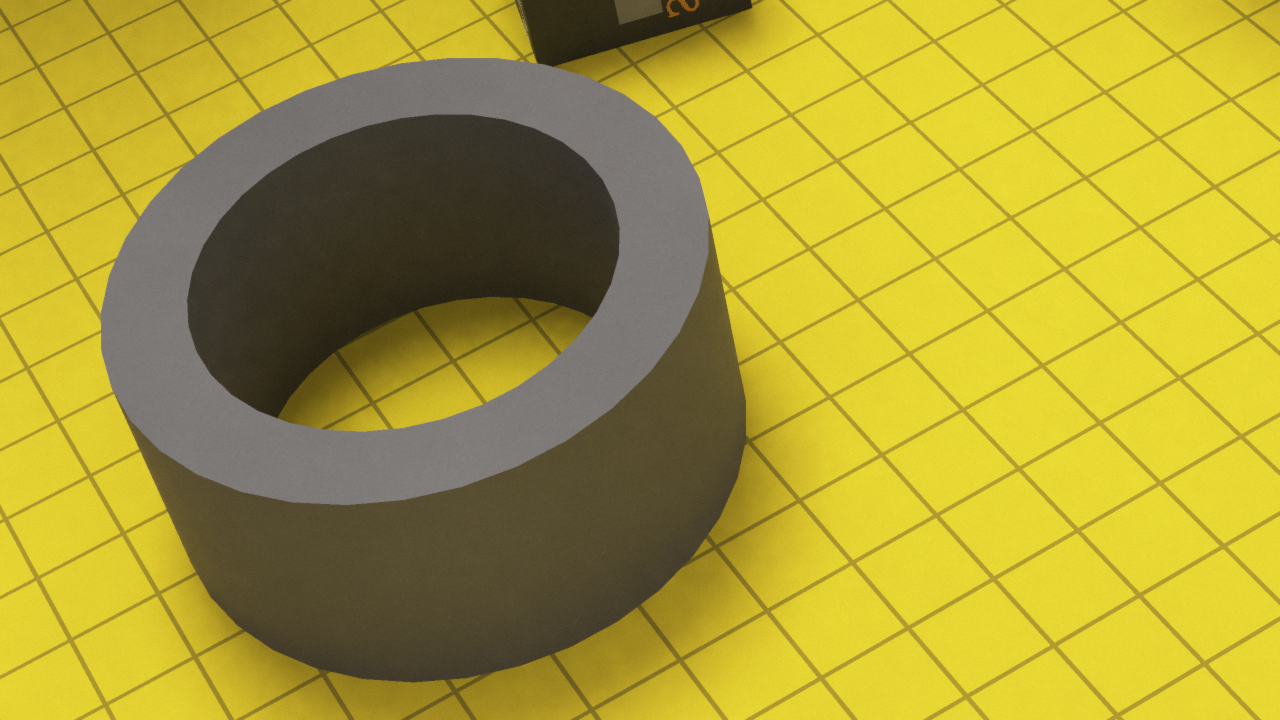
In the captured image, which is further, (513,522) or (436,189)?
(436,189)

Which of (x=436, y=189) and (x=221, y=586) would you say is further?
(x=436, y=189)

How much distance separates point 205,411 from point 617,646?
8.0cm

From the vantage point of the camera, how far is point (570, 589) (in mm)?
451

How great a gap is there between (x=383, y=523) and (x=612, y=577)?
1.80 inches

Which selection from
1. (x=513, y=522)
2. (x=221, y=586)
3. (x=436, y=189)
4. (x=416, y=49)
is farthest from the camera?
(x=416, y=49)

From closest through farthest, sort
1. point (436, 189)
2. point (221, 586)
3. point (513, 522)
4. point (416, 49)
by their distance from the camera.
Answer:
point (513, 522), point (221, 586), point (436, 189), point (416, 49)

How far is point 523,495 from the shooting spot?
43.1cm

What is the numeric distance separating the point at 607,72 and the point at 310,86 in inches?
2.55

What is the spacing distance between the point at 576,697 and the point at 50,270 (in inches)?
6.41

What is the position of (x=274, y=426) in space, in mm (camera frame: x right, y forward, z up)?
(-60, 441, -11)

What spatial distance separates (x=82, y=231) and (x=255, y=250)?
0.080 meters

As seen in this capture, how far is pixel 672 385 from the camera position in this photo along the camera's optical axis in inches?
17.46

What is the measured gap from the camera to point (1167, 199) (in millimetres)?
510

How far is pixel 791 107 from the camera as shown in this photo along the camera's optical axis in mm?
545

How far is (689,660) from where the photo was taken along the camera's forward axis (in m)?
0.455

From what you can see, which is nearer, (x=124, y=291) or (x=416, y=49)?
(x=124, y=291)

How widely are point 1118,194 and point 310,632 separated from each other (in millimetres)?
176

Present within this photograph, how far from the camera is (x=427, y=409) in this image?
19.85 inches

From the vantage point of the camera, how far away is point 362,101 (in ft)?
1.617

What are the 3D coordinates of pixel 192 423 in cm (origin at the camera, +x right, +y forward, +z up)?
(-7.4, 44.4, -1.0)

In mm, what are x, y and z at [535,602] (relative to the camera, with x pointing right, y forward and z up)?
(-17, 450, -41)

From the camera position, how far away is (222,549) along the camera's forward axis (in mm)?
453
